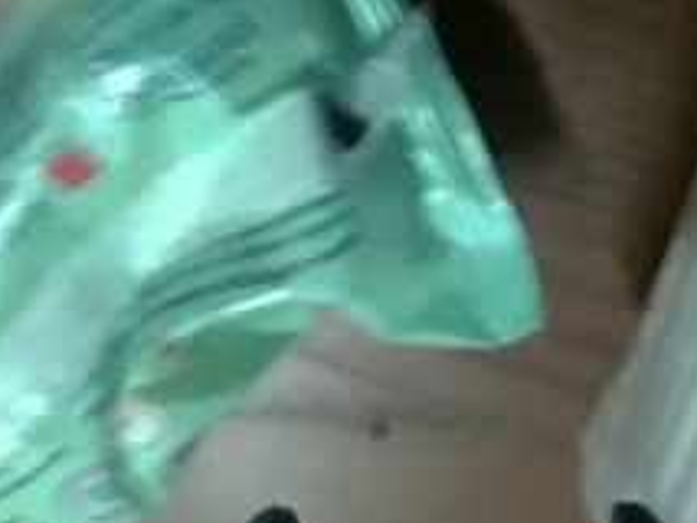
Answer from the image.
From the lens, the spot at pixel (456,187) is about 5.6 inches away.
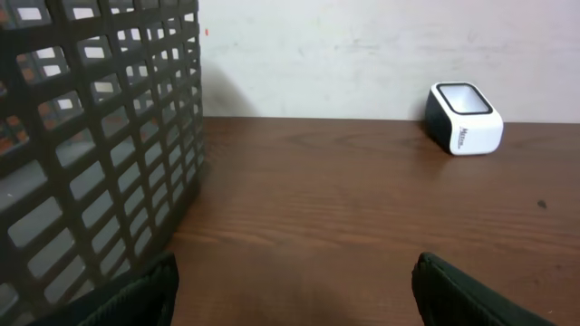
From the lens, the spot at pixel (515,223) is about 13.9 inches away.
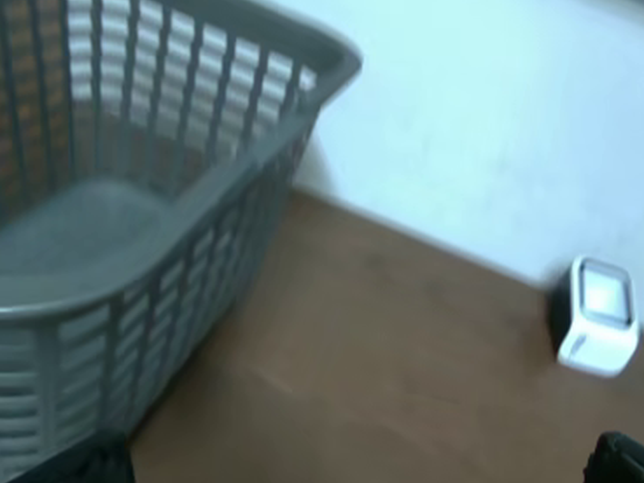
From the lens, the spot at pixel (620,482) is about 3.2 inches away.
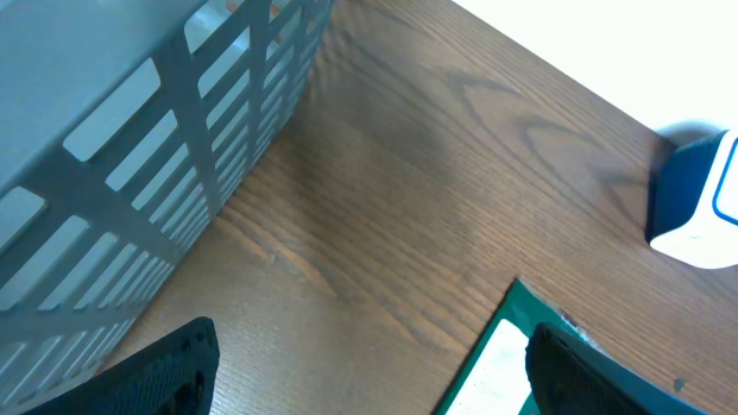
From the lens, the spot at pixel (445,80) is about 16.1 inches away.
